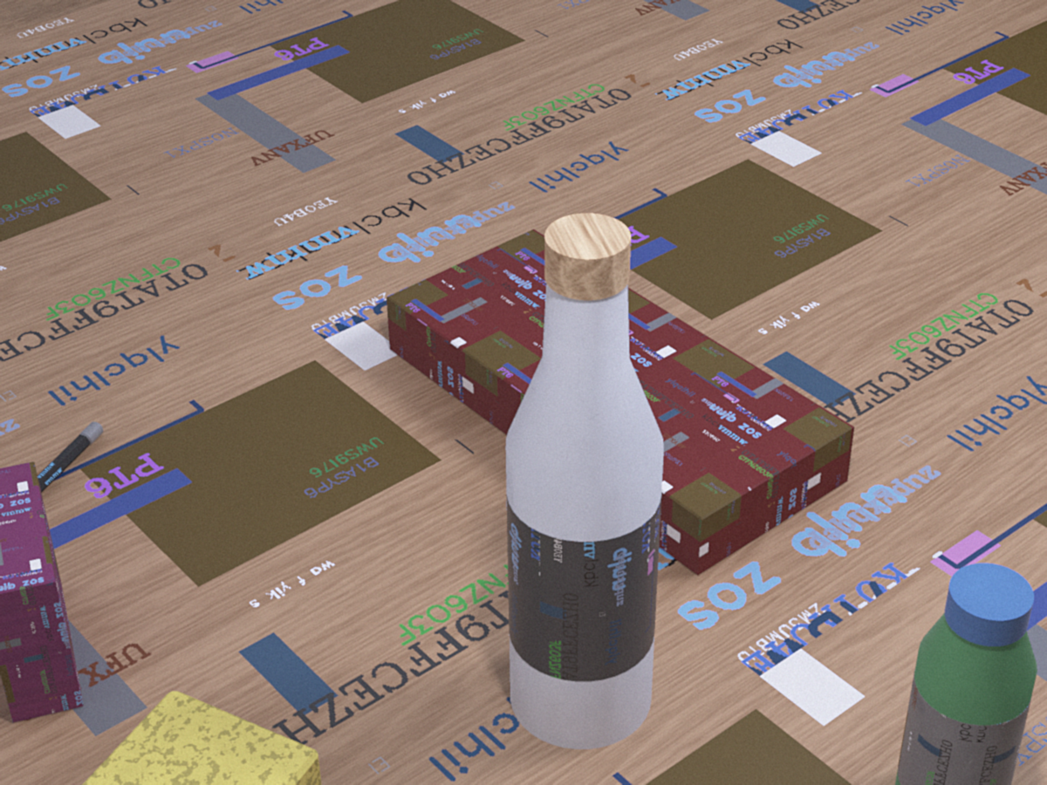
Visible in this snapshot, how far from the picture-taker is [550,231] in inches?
24.91

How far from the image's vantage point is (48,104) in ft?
3.92

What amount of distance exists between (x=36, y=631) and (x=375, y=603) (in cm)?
15.5

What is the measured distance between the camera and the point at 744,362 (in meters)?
0.90

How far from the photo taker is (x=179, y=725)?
708 millimetres

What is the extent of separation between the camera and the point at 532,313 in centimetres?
93.6

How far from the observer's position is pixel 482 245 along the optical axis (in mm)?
1053

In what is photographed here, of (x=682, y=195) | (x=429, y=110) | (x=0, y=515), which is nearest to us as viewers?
(x=0, y=515)

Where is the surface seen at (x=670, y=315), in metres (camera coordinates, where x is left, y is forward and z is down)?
(-0.076, 0.933, -0.040)

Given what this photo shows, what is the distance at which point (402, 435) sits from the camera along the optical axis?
2.994 ft

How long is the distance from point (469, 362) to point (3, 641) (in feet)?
0.92

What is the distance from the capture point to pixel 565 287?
0.63 metres

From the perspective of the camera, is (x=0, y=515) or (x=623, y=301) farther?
(x=0, y=515)

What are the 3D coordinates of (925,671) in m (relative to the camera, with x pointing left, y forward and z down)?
(-0.149, 0.669, 0.103)

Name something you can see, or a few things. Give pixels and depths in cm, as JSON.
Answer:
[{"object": "box", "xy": [689, 382], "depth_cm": 88.7}]

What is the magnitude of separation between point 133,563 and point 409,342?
19.6cm

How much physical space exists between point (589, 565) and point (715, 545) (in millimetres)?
155

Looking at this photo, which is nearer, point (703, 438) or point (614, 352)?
point (614, 352)
